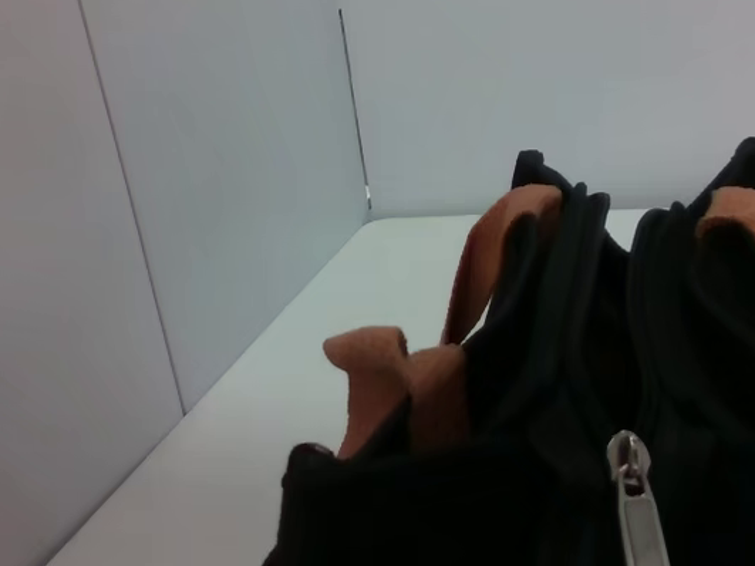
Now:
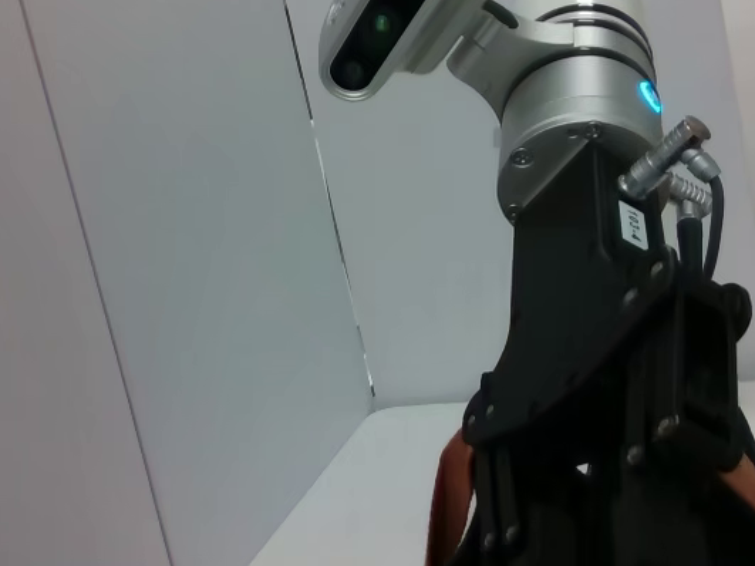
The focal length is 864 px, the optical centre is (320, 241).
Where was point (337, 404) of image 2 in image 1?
[338, 216]
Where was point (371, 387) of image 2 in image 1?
[369, 200]
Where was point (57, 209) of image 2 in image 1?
out of view
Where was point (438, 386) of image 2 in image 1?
[440, 203]
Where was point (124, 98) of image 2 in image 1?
out of view
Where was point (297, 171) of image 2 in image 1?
out of view
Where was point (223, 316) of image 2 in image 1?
[228, 115]
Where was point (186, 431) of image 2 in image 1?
[190, 228]
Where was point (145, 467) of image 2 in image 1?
[149, 258]
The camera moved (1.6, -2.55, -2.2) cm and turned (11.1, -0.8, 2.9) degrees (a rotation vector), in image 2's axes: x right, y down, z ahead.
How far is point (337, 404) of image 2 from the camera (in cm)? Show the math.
Match in image 1: (338, 216)
Lens distortion: small
Without the rotation = (338, 216) rotated by (-11.1, 0.8, -2.9) degrees = (353, 383)
Shift in y = 383 - 404 = -21 px
Pixels from centre = 383 - 241 = 142 px
Depth = (focal length × move down - pixels from centre × move ahead) / shift = (864 × (-2.55) - 142 × (-2.2)) / (-21) = (-2203.2 - (-312.4)) / (-21) = -1890.8 / (-21) = 90.0 cm
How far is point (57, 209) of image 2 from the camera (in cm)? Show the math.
Match in image 1: out of view, so can't triangulate
Depth by eye ≈ 56.2 cm
